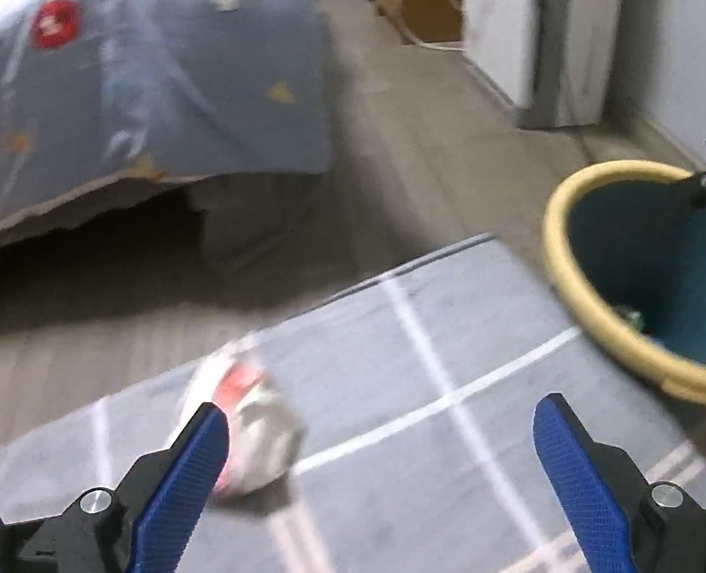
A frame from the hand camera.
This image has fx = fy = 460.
Input: Has the spot at x=28, y=178 got more than 100 centimeters of space between it and the camera? Reply YES or NO.
Output: NO
Input: Which has the larger distance to the camera, the spot at x=232, y=391 or the spot at x=52, y=204? Answer in a sentence.
Output: The spot at x=52, y=204 is the farther one.
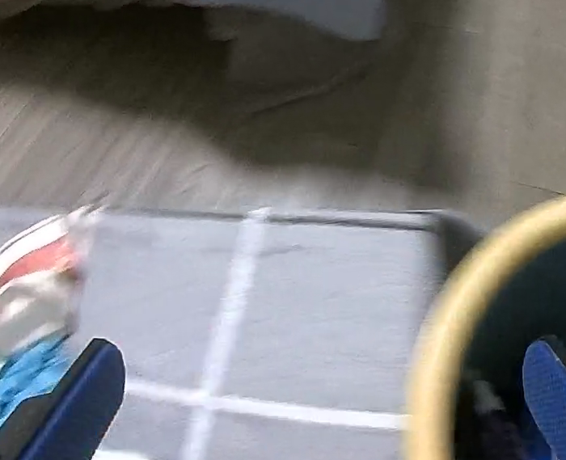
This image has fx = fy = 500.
Input: Has the spot at x=8, y=15 got more than 49 centimeters of space between it and the camera? Reply YES or NO.
Output: YES
Input: Which has the larger distance to the camera, the spot at x=306, y=408 or the spot at x=36, y=119? Answer in a sentence.
Output: The spot at x=36, y=119 is the farther one.
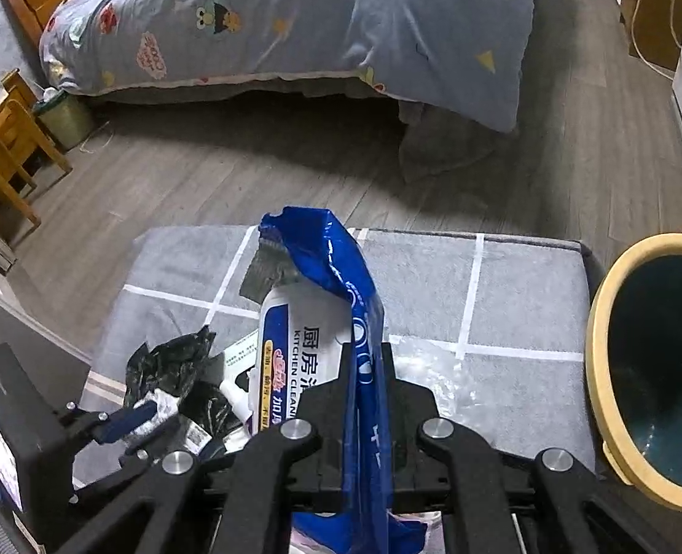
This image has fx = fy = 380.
Input: Has the spot at x=397, y=328 got more than 20 centimeters of space between it and the camera? Reply YES or NO.
Output: YES
Input: Which has the larger distance to the camera, the spot at x=68, y=388 or the spot at x=403, y=311? Answer in a sentence.
Output: The spot at x=68, y=388 is the farther one.
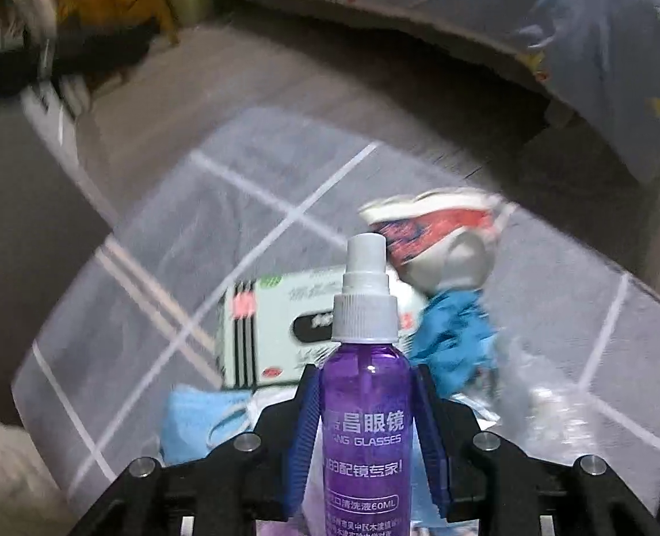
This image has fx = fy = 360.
Input: Has the spot at x=380, y=90 got more than 40 centimeters of space between it and the camera? Reply YES or NO.
Output: YES
Input: Which has the larger distance to the camera, the spot at x=95, y=98 or the spot at x=655, y=219? Answer in a sentence.
Output: The spot at x=95, y=98 is the farther one.
